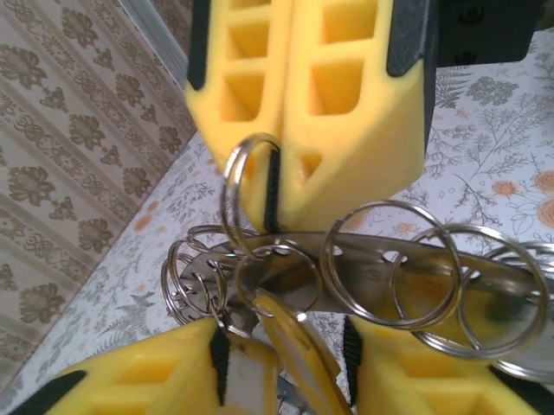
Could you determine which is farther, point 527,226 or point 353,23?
point 527,226

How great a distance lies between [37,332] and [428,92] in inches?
26.77

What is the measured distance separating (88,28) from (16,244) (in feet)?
1.39

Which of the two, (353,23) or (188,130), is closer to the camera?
(353,23)

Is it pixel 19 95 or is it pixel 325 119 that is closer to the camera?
pixel 325 119

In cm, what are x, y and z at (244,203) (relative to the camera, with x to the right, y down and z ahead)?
(-0.7, -0.1, 6.9)

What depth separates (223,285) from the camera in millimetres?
87

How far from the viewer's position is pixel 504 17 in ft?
0.31

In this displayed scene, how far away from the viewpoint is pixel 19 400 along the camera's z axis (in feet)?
1.47

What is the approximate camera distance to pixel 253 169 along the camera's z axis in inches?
2.70

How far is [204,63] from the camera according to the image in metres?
0.07

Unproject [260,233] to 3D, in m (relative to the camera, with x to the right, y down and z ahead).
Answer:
(-0.004, 0.005, 0.070)

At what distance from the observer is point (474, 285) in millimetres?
61

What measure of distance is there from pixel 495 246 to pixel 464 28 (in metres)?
0.26

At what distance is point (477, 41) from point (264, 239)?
0.301 ft

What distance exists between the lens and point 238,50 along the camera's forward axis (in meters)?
0.08

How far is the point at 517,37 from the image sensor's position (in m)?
0.10
